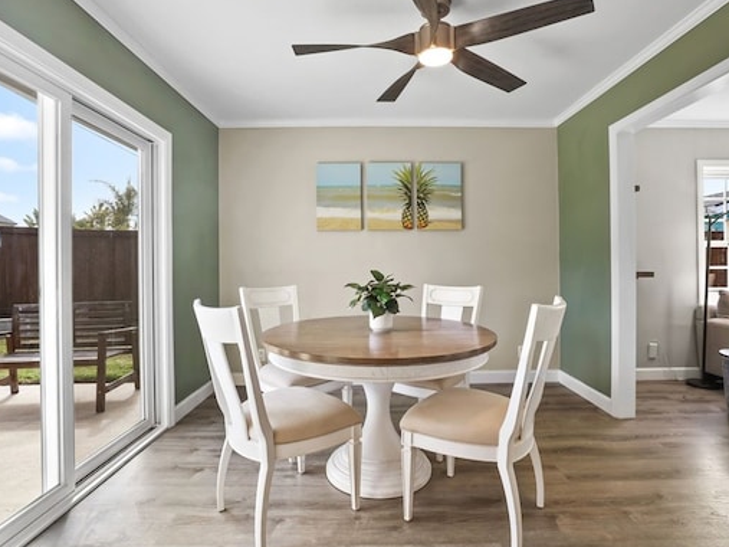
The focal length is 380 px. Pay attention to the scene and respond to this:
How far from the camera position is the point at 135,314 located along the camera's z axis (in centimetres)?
258

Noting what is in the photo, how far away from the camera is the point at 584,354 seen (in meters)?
3.16

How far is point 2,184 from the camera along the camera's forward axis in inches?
64.2

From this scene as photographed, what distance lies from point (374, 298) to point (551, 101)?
95.2 inches

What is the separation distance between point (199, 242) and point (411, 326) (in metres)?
2.00

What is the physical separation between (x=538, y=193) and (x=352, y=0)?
2441 millimetres

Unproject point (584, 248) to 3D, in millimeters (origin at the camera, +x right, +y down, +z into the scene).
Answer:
(1845, -213, 3126)

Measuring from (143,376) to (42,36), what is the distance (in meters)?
1.98

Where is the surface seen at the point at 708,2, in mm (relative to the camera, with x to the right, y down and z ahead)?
(1776, -1401, 1890)

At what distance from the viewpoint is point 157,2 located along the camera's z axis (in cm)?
194

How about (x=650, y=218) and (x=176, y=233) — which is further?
(x=650, y=218)

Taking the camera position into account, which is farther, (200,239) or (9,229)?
(200,239)

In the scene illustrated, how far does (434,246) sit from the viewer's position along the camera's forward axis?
140 inches

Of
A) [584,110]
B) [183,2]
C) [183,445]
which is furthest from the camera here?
[584,110]

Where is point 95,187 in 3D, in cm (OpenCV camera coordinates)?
(-153, -49, 220)

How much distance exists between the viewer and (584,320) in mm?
3159

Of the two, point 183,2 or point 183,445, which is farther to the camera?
point 183,445

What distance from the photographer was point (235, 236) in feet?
11.7

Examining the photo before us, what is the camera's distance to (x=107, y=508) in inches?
71.7

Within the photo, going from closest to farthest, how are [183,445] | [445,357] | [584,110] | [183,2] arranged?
[445,357]
[183,2]
[183,445]
[584,110]

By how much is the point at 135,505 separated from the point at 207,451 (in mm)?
538

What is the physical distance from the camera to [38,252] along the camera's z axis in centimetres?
180

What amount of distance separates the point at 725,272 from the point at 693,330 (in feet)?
2.37
